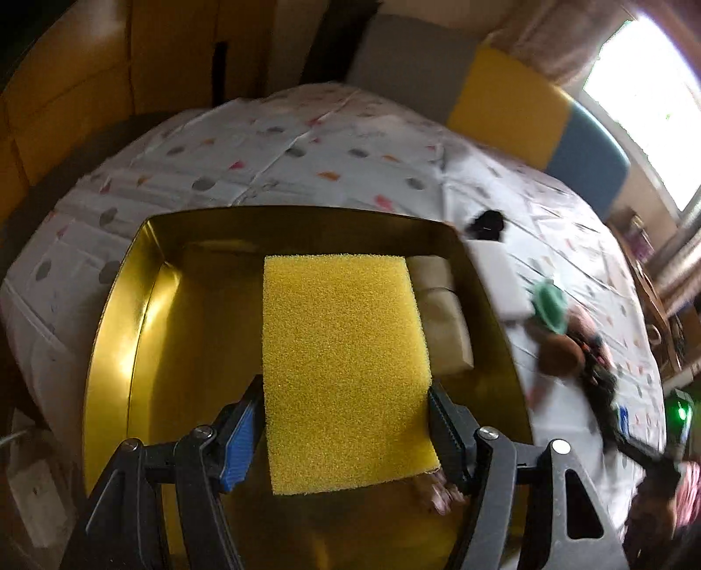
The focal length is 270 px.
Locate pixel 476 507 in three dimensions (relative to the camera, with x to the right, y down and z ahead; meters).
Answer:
(0.031, 0.047, 0.044)

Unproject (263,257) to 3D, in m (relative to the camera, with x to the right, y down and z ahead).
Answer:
(-0.072, -0.044, 0.230)

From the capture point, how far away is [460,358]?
0.555ft

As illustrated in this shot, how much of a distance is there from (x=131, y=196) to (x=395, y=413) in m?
0.38

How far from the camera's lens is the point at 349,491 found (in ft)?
0.48

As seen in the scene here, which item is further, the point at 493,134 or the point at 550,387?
the point at 493,134

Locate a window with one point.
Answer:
(648, 87)

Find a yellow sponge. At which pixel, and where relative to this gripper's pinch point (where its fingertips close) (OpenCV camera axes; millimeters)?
(342,368), offset (-1, -10, -25)

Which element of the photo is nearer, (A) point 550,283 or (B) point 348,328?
(B) point 348,328

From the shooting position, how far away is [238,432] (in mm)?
75

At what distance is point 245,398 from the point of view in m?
0.09

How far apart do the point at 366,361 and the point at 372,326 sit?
0.61 inches

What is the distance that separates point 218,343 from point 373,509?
6.38 inches

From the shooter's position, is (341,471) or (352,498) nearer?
(341,471)

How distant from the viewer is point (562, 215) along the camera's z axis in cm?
49.4

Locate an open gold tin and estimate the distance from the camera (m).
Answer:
(131, 351), 0.156 m

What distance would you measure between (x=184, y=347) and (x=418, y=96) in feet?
3.09

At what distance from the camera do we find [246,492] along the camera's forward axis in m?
0.13

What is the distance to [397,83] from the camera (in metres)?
0.65

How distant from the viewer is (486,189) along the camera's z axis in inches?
17.00
